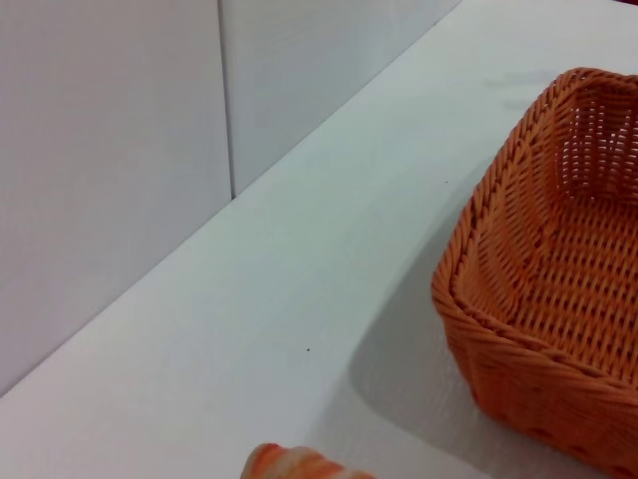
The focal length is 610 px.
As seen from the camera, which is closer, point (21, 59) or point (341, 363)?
point (21, 59)

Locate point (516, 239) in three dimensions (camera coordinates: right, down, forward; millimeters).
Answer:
(132, -1, 393)

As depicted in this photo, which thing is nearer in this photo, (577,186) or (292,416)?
(292,416)

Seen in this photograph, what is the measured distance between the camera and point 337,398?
0.348m

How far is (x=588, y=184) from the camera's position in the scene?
467 millimetres

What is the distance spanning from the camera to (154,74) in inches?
13.93

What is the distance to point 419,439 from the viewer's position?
13.02 inches

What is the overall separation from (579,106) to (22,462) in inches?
16.71

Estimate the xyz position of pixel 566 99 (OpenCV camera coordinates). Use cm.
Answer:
(18.1, -10.2, 43.6)

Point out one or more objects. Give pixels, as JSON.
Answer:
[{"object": "basket", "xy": [469, 300]}, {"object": "bread", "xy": [300, 465]}]

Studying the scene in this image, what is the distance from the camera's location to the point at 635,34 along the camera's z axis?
0.720 meters

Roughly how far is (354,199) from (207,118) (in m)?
0.134

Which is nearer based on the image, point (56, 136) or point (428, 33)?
point (56, 136)

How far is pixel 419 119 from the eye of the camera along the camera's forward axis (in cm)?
57.2

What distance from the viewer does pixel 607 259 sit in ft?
1.374

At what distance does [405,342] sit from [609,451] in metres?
0.129

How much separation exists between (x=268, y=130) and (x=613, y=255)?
26.9cm

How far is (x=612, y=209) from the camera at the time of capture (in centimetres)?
46.0
